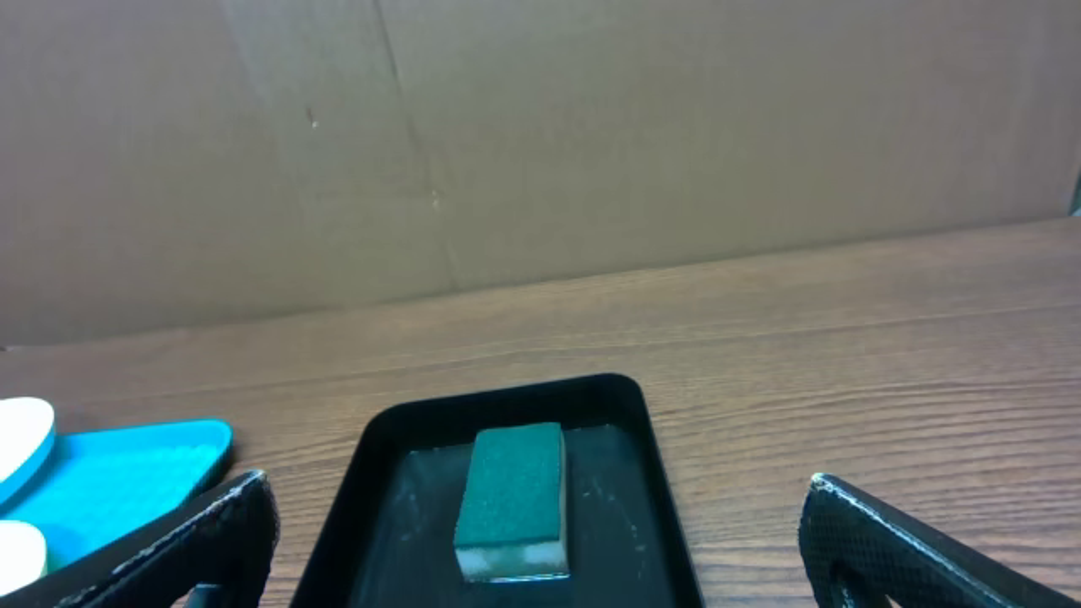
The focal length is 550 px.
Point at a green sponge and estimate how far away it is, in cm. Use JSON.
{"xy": [512, 522], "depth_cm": 28.6}
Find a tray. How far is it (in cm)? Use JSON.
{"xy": [380, 564], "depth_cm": 31.4}
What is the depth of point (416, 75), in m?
0.542
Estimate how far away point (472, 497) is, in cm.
30.8
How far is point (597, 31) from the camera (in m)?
0.512
